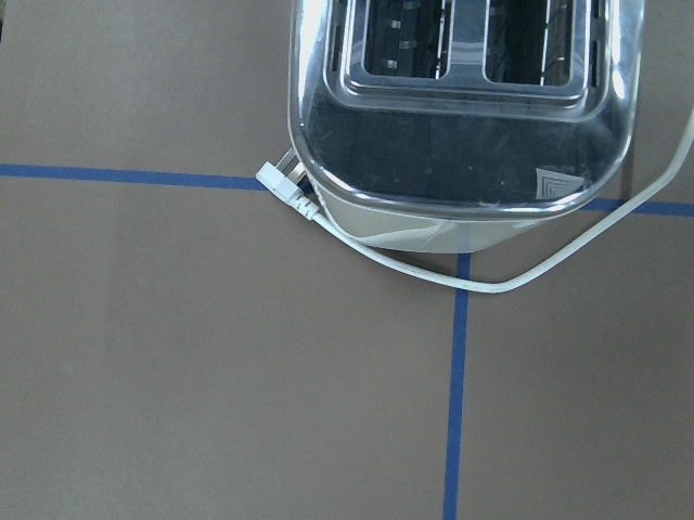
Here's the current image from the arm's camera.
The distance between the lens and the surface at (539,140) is 210 millimetres.
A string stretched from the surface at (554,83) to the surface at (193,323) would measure 299 millimetres.
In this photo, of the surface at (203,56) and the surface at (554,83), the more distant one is the surface at (203,56).
